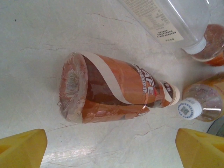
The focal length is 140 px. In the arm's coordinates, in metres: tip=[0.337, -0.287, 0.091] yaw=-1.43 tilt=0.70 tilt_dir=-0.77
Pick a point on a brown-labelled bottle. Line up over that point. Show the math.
Brown-labelled bottle: at (115, 91)
Going straight down, the gripper lands at: (75, 114)
Gap right in the picture ≈ 0.006 m
Gap up in the picture ≈ 0.030 m
Picture right, in the arm's axes = (cos(yaw), sin(yaw)) = (cos(-1.43), sin(-1.43)) = (0.140, -0.990)
Picture up, in the arm's axes = (-sin(yaw), cos(yaw)) = (0.990, 0.140)
Move = gap right × picture right + gap up × picture up = 0.006 × (0.140, -0.990) + 0.030 × (0.990, 0.140) = (0.031, -0.002) m
Target = tip + move = (0.337, -0.287) + (0.031, -0.002) = (0.368, -0.289) m
Length of the move = √(0.031² + (-0.002)²) = 0.031 m
Lined up to begin with (within 0.02 m)? 0.031 ≥ 0.02, so no
